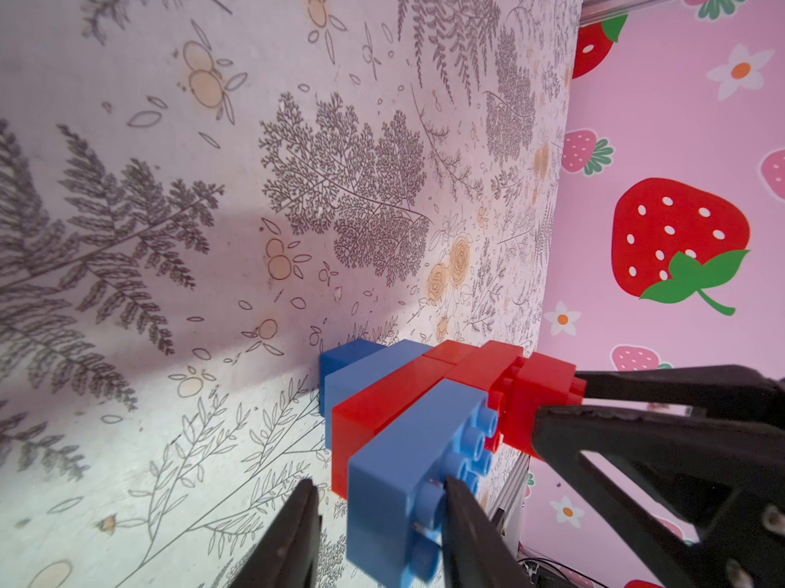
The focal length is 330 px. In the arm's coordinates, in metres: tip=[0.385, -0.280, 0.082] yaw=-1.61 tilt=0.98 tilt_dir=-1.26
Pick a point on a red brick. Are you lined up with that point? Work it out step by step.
Red brick: pixel (540, 386)
Spot straight below the gripper: (244, 414)
Gap right in the image ~ 0.073 m
Gap up in the image ~ 0.010 m
Image right, in the arm's axes = (cos(yaw), sin(yaw)) = (cos(-1.61), sin(-1.61)) = (-0.039, -0.999)
Image up, in the arm's axes = (-sin(yaw), cos(yaw)) = (0.999, -0.039)
Move = gap right * image right + gap up * image up = 0.073 * (-0.039, -0.999) + 0.010 * (0.999, -0.039) = (0.007, -0.073) m
Goal = tip + move = (0.385, -0.280) + (0.007, -0.073) = (0.392, -0.353) m
Length of the move = sqrt(0.007**2 + (-0.073)**2) = 0.073 m
Lined up (within 0.02 m)? 0.073 >= 0.02, so no
